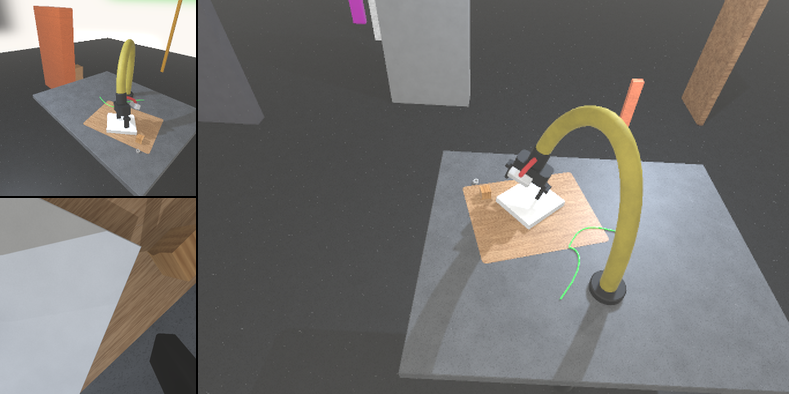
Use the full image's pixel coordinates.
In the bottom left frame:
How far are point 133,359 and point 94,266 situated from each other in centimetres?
12.5

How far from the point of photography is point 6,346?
10.4 cm

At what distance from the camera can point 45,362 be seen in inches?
4.61

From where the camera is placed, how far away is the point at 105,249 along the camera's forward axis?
0.342 ft

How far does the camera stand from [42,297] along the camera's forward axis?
101 millimetres

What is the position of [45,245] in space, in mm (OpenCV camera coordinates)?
(-32, -32, 92)

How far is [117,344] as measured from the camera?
0.16 m

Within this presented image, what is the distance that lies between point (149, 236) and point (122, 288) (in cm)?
5.6

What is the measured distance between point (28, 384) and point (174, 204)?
194mm

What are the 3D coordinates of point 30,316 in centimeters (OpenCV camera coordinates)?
(-4.7, 1.4, 10.3)

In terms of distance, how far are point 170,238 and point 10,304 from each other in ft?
0.43

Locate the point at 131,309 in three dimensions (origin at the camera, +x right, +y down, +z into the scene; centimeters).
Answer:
(3.3, 1.4, 15.2)

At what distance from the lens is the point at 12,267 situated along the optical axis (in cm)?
9.0

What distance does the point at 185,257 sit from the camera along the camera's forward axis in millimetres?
115

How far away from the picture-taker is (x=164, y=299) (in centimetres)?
16.1

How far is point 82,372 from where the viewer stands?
0.13 meters
